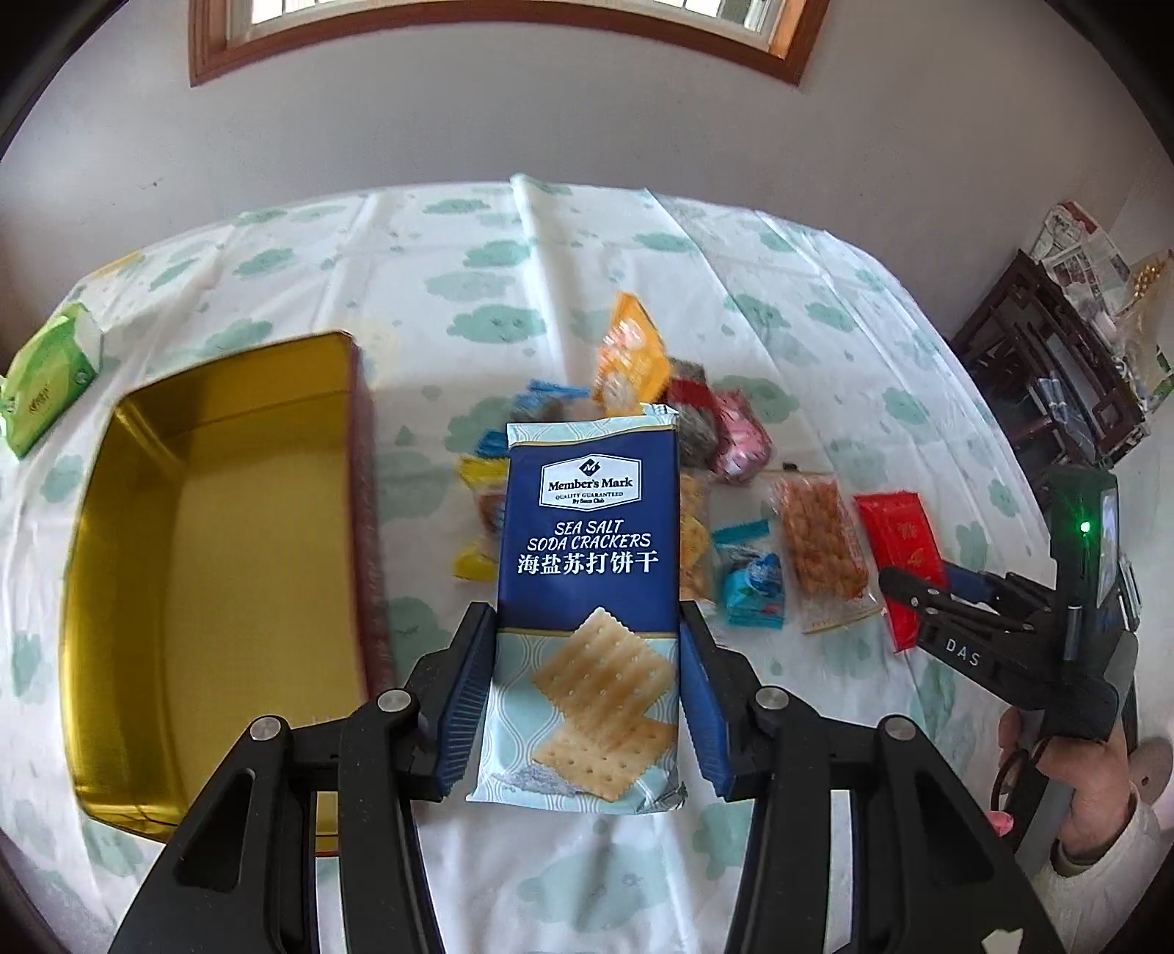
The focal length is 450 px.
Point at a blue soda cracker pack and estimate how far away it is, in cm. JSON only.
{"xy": [580, 713], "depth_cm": 9.7}
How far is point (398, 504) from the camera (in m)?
0.213
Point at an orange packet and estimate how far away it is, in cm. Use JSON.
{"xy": [633, 372], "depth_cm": 21.8}
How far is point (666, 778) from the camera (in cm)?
8.6
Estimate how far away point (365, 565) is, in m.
0.162
